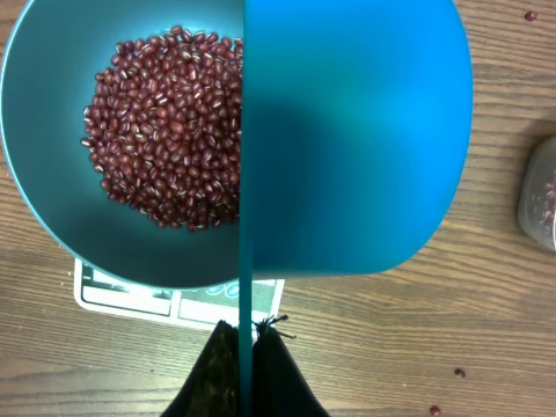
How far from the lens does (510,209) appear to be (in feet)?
0.983

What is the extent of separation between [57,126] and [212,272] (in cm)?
11.8

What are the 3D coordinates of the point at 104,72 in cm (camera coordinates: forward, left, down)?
(21.6, 10.3, -8.1)

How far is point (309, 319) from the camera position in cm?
30.2

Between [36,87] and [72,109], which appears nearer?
[36,87]

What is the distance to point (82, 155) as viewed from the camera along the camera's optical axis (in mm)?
217

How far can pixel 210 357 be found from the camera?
0.236 feet

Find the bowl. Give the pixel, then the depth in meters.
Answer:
(44, 92), 0.188 meters

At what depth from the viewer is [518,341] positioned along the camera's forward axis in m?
0.318

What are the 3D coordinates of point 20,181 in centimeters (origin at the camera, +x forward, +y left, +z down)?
(17.1, 12.3, -1.3)

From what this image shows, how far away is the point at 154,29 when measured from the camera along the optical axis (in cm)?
21.7

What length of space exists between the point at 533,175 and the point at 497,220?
0.135 feet

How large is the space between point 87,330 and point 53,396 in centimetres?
6.6

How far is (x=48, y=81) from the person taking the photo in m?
0.188

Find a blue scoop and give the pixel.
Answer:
(351, 140)

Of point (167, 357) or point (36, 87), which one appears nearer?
point (36, 87)

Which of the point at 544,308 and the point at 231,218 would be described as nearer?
the point at 231,218

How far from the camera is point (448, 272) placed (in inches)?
11.98

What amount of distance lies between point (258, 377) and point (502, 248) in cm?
29.4
